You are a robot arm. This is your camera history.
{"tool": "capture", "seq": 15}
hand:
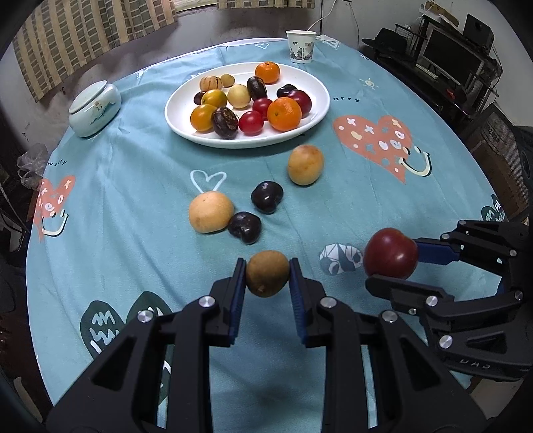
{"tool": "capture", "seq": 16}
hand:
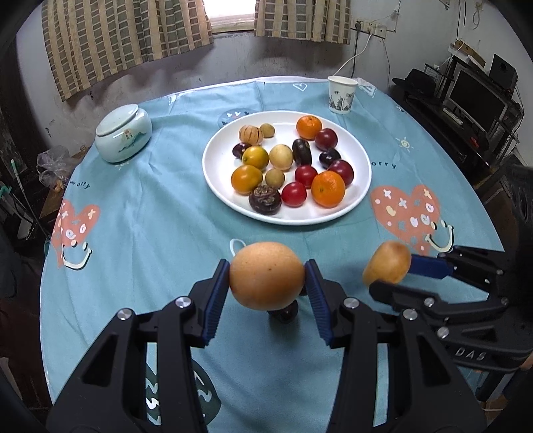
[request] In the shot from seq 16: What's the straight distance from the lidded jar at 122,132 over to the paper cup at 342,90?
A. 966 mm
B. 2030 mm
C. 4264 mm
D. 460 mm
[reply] D
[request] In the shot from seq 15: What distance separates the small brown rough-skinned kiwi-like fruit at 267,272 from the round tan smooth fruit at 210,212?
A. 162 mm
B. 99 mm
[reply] B
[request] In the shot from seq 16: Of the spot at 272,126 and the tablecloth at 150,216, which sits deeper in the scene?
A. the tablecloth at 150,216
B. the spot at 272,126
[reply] B
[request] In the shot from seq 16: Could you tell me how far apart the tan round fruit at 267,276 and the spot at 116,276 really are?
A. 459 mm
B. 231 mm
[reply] B
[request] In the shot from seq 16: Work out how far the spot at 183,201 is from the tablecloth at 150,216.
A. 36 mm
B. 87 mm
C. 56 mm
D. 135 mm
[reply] C
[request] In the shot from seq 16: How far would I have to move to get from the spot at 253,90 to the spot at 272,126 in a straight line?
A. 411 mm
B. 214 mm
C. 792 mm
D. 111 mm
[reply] B
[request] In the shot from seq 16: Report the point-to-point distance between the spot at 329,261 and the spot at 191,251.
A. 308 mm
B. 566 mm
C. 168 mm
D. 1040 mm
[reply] C
